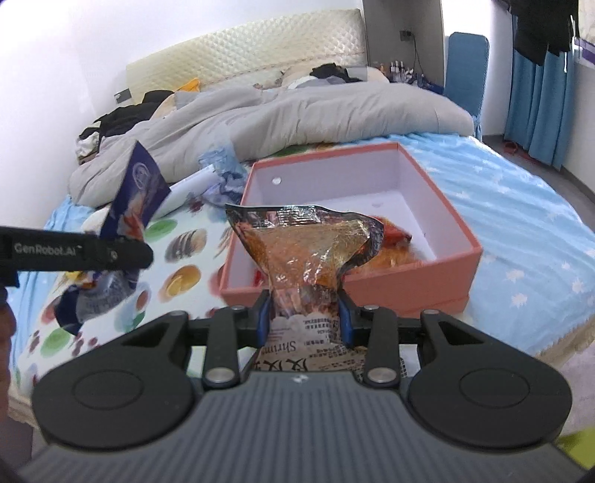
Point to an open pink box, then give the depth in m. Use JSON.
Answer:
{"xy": [427, 275], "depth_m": 0.277}

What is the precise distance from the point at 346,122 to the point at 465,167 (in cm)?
38.1

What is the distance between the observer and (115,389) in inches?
1.68

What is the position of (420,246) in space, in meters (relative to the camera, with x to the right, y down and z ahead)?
(0.205, 0.029, 0.448)

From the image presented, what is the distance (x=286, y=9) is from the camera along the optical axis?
153.3cm

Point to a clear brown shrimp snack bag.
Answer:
(308, 253)

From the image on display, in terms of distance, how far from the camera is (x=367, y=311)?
9.5 centimetres

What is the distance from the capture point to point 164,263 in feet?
1.75

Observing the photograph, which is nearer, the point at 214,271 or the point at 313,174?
the point at 214,271

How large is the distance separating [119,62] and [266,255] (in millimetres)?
2420

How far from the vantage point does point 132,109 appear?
4.470ft

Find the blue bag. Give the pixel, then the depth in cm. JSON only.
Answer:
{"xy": [134, 200], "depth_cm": 15.1}

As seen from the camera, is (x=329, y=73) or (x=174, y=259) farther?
(x=329, y=73)

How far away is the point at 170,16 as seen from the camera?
1420 mm

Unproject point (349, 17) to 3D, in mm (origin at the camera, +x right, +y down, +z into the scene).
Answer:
(342, -1548, 1548)

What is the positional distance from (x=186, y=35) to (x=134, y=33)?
467 millimetres

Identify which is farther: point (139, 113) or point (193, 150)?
point (139, 113)

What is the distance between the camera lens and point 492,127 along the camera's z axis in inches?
70.27

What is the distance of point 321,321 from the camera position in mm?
110

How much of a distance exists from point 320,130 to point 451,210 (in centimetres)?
56.2
